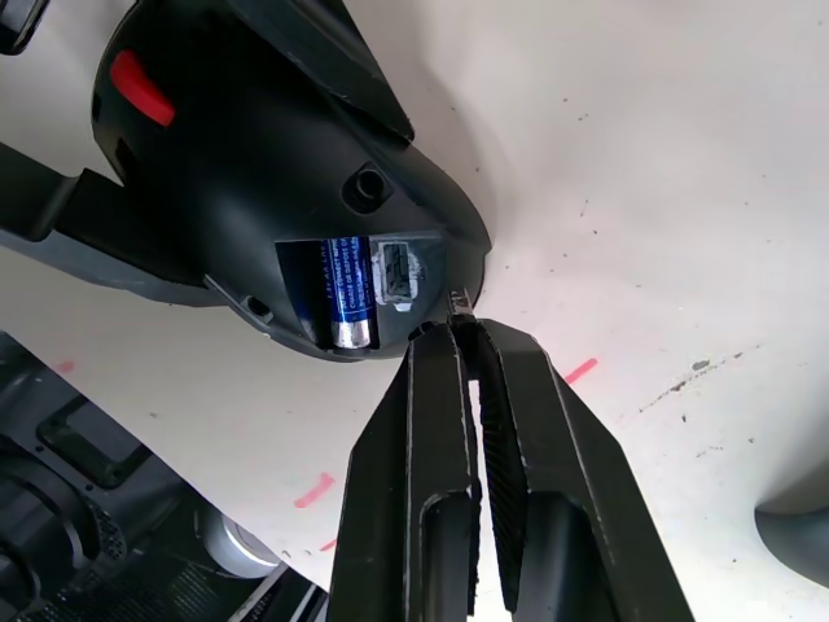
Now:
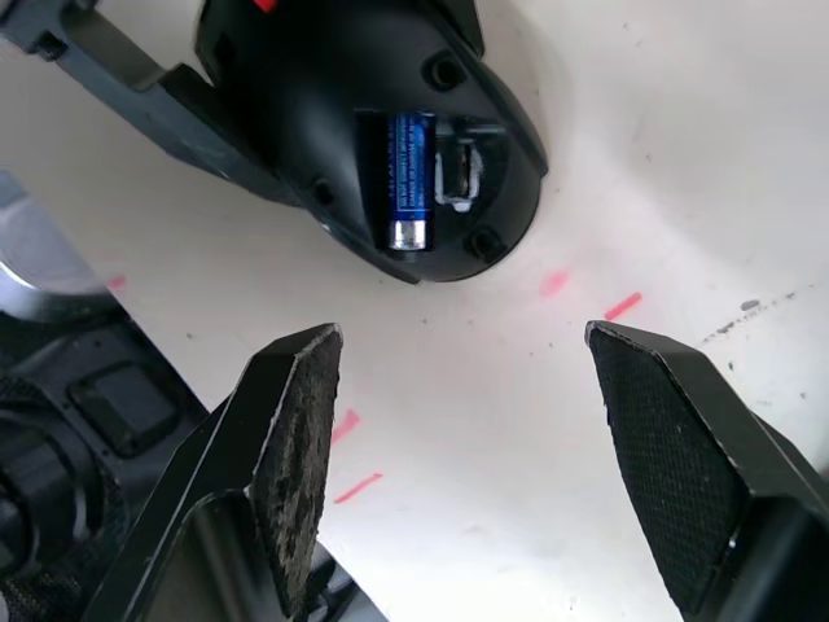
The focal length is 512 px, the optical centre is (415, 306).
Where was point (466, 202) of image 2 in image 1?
[408, 302]
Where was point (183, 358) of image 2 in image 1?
[149, 439]
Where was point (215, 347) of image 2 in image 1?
[180, 429]
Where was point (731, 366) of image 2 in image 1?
[684, 418]
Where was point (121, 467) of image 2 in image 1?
[107, 498]
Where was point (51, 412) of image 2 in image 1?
[25, 458]
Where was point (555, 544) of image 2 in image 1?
hidden
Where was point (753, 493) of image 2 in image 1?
on the gripper
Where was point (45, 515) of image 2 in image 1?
[40, 558]
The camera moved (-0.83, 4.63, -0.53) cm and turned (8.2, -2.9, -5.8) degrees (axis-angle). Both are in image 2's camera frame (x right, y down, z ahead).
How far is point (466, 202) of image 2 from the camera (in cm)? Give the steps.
In image 1: (408, 302)
Lens distortion: small
Without the rotation = (408, 302) rotated by (-8.2, 2.9, 5.8) degrees = (431, 376)
Parallax in y = 376 - 202 = 174 px
Pixels from centre = 376 - 306 = 70 px
Depth = (focal length × move down - pixels from centre × move ahead) / parallax = (512 × 4.63 - 70 × (-0.53)) / 174 = (2370.56 - (-37.1)) / 174 = 2407.66 / 174 = 13.8 cm
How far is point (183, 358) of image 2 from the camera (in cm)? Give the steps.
In image 1: (149, 439)
Lens distortion: small
Without the rotation = (149, 439) rotated by (-8.2, 2.9, 5.8) degrees = (154, 489)
Parallax in y = 489 - 358 = 131 px
Pixels from centre = 489 - 306 = 183 px
Depth = (focal length × move down - pixels from centre × move ahead) / parallax = (512 × 4.63 - 183 × (-0.53)) / 131 = (2370.56 - (-96.99)) / 131 = 2467.55 / 131 = 18.8 cm
